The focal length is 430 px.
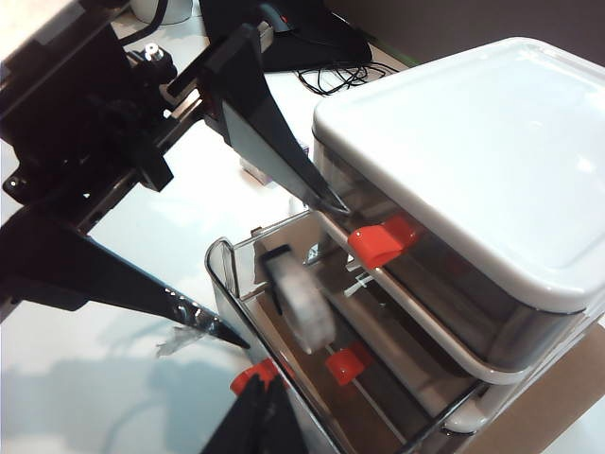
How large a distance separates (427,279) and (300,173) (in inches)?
2.93

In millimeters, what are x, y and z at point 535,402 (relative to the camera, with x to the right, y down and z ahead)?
(136, 106, 258)

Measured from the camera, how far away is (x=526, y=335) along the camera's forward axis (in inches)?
5.53

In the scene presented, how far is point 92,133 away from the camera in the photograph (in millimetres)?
177

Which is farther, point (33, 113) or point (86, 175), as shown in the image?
point (86, 175)

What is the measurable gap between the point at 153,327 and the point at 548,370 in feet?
1.027

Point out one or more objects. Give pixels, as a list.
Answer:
- transparent tape [300, 305]

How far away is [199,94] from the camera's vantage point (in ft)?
0.628

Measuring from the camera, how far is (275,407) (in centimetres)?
8.6

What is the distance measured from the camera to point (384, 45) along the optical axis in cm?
80.1

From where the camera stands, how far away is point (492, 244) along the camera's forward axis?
0.442 ft

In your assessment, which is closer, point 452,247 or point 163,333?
point 452,247

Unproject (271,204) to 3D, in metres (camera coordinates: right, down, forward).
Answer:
(-0.043, -0.025, 0.510)

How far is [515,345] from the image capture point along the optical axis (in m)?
0.146

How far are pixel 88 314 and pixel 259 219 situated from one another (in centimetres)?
19.6

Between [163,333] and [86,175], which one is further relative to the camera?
[163,333]

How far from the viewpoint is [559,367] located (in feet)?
0.903

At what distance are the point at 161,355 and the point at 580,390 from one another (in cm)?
30.7
